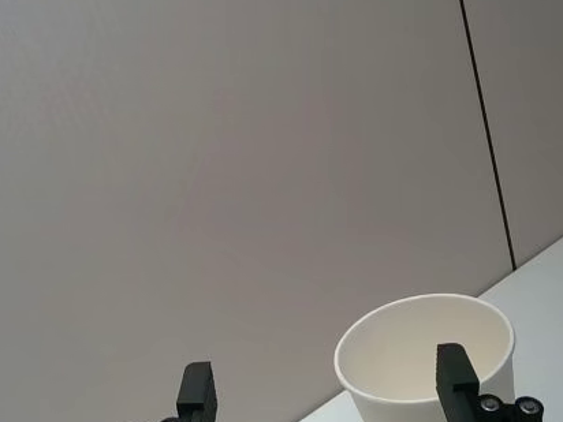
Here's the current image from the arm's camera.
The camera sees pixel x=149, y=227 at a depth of 34.0 cm.
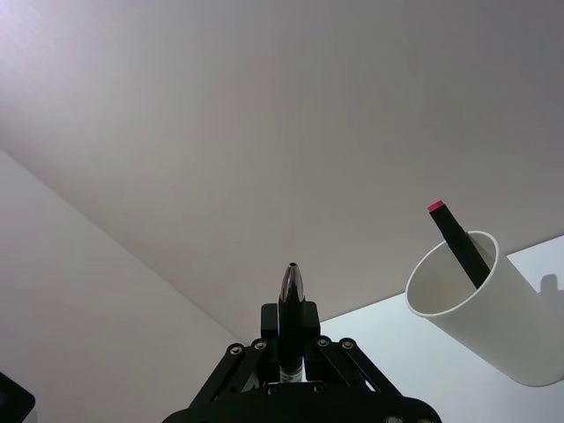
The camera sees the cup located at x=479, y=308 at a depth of 24.6 cm.
